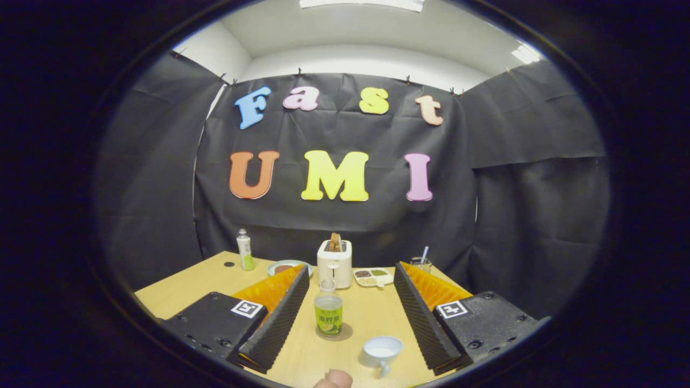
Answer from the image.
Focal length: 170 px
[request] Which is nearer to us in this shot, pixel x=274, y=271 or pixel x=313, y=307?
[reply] Of pixel x=313, y=307 and pixel x=274, y=271, the one nearer the lens is pixel x=313, y=307.
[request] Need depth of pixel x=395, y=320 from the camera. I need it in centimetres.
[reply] The camera is separated from pixel x=395, y=320 by 35.8 centimeters.
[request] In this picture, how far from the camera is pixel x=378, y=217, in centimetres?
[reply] Seen from the camera, pixel x=378, y=217 lies at a depth of 86.5 centimeters.
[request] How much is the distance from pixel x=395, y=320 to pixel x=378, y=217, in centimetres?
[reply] Taking depth into account, pixel x=395, y=320 and pixel x=378, y=217 are 58.1 centimeters apart.
